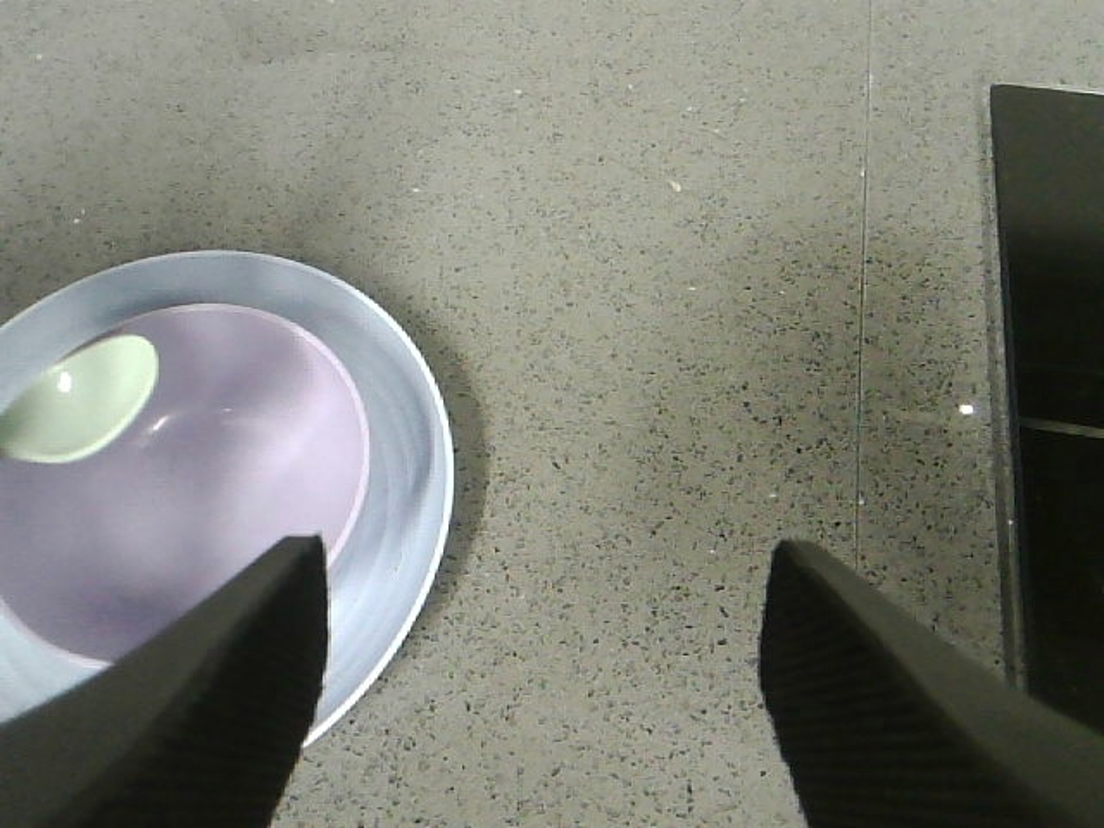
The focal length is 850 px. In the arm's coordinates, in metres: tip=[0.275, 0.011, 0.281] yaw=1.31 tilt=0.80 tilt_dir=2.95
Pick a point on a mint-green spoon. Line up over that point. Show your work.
Mint-green spoon: pixel (78, 406)
Spot straight below the gripper: (575, 707)
Error right in the image ≈ -0.188 m
Error up in the image ≈ 0.104 m
Image right, in the arm's axes = (cos(yaw), sin(yaw)) = (cos(1.31), sin(1.31)) = (0.258, 0.966)
Image up, in the arm's axes = (-sin(yaw), cos(yaw)) = (-0.966, 0.258)
Move = error right · image right + error up · image up = -0.188 · (0.258, 0.966) + 0.104 · (-0.966, 0.258) = (-0.149, -0.155) m
New position = tip + move = (0.275, 0.011) + (-0.149, -0.155) = (0.126, -0.144) m
Length of the move = √((-0.149)² + (-0.155)²) = 0.215 m
Already lined up (within 0.02 m)? 0.215 ≥ 0.02, so no
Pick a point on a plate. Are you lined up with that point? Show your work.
Plate: pixel (382, 578)
Spot straight below the gripper: (575, 707)
Error right in the image ≈ -0.074 m
Error up in the image ≈ 0.044 m
Image right, in the arm's axes = (cos(yaw), sin(yaw)) = (cos(1.31), sin(1.31)) = (0.258, 0.966)
Image up, in the arm's axes = (-sin(yaw), cos(yaw)) = (-0.966, 0.258)
Move = error right · image right + error up · image up = -0.074 · (0.258, 0.966) + 0.044 · (-0.966, 0.258) = (-0.062, -0.060) m
New position = tip + move = (0.275, 0.011) + (-0.062, -0.060) = (0.213, -0.049) m
Length of the move = √((-0.062)² + (-0.060)²) = 0.086 m
Lined up (within 0.02 m)? 0.086 ≥ 0.02, so no
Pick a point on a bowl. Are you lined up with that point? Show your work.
Bowl: pixel (244, 456)
Spot straight below the gripper: (575, 707)
Error right in the image ≈ -0.133 m
Error up in the image ≈ 0.093 m
Image right, in the arm's axes = (cos(yaw), sin(yaw)) = (cos(1.31), sin(1.31)) = (0.258, 0.966)
Image up, in the arm's axes = (-sin(yaw), cos(yaw)) = (-0.966, 0.258)
Move = error right · image right + error up · image up = -0.133 · (0.258, 0.966) + 0.093 · (-0.966, 0.258) = (-0.124, -0.104) m
New position = tip + move = (0.275, 0.011) + (-0.124, -0.104) = (0.151, -0.093) m
Length of the move = √((-0.124)² + (-0.104)²) = 0.162 m
Lined up (within 0.02 m)? 0.162 ≥ 0.02, so no
